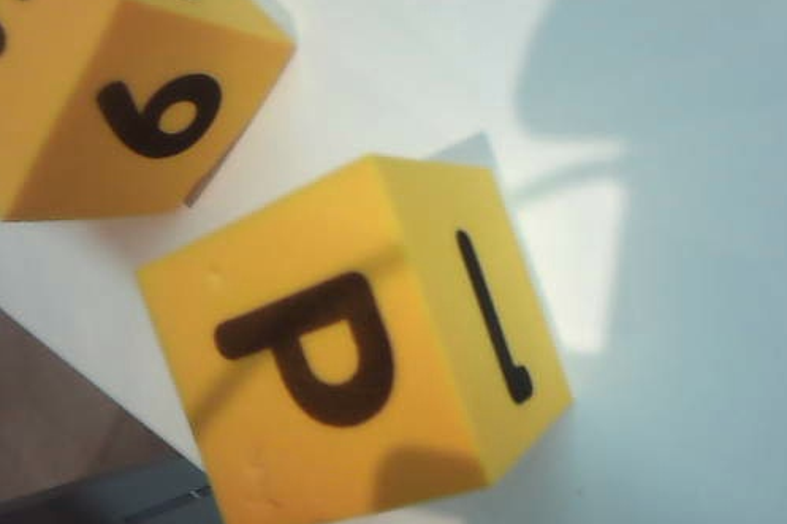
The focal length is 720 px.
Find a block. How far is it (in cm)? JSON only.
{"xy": [353, 336], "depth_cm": 10.7}
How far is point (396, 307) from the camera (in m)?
0.104
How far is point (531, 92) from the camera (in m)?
0.141
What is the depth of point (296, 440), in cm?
11.4
